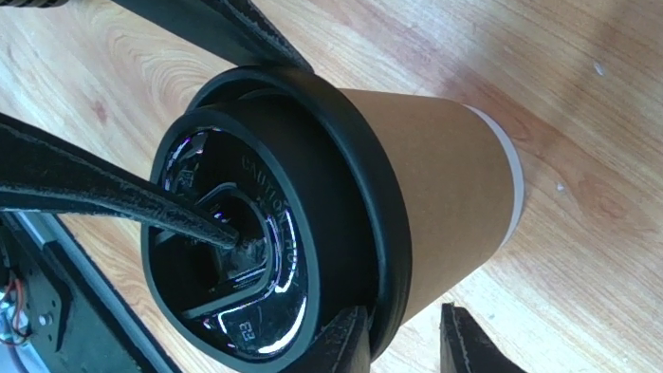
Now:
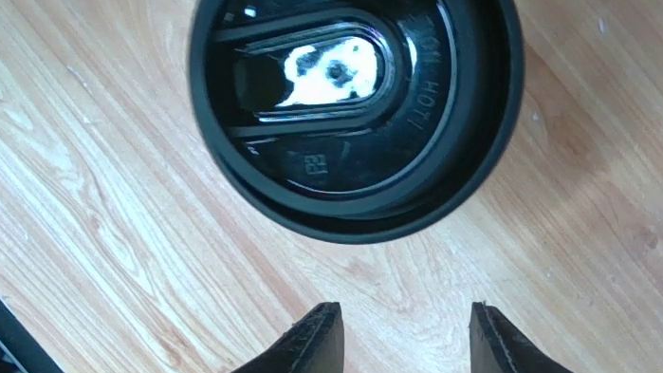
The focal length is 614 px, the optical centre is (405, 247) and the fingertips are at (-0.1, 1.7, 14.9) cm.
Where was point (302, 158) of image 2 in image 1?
[237, 327]
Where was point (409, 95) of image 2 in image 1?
[280, 254]
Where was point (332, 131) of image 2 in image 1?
[248, 299]
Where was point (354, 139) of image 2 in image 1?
[263, 303]
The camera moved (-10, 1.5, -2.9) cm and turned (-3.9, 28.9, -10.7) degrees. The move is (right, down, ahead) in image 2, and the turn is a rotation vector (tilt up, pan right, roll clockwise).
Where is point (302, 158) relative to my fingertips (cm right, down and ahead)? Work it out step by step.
Match in image 1: (237, 327)
Lens distortion: small
Corrected for the turn = (237, 327) rotated by (3.9, -28.9, 10.7) degrees = (-202, 225)
Shift in x = -202 − 302 = -504 px
Pixels from centre = -202 − 405 = -607 px
Depth = (focal length × move right − pixels from centre × move ahead) ÷ shift = (614 × (-10) − (-607) × (-2.9)) ÷ (-504) = (-6140 − 1760.3) ÷ (-504) = -7900.3 ÷ (-504) = 15.7 cm
Right of the camera = (x − centre x) × depth ÷ focal length = (302 − 405) × 15.7 ÷ 614 = -2.6 cm
Down from the camera = (y − centre y) × depth ÷ focal length = (158 − 247) × 15.7 ÷ 614 = -2.3 cm
From the fingertips = (right, down, depth) − fingertips = (-2.6, -2.3, 15.7) − (-0.1, 1.7, 14.9) = (-2.5, -4.0, 0.8) cm
If I closed now, would that point be between the fingertips? no
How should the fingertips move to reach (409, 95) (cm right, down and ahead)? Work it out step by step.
Match in image 1: (280, 254)
Lens distortion: small
Corrected for the turn = (280, 254) rotated by (3.9, -28.9, 10.7) degrees = (-111, 142)
Shift in x = -111 − 409 = -520 px
Pixels from centre = -111 − 405 = -516 px
Depth = (focal length × move right − pixels from centre × move ahead) ÷ shift = (614 × (-10) − (-516) × (-2.9)) ÷ (-520) = (-6140 − 1496.4) ÷ (-520) = -7636.4 ÷ (-520) = 14.7 cm
Right of the camera = (x − centre x) × depth ÷ focal length = (409 − 405) × 14.7 ÷ 614 = 0.1 cm
Down from the camera = (y − centre y) × depth ÷ focal length = (95 − 247) × 14.7 ÷ 614 = -3.6 cm
From the fingertips = (right, down, depth) − fingertips = (0.1, -3.6, 14.7) − (-0.1, 1.7, 14.9) = (0.2, -5.3, -0.2) cm
If I closed now, would that point be between the fingertips? no
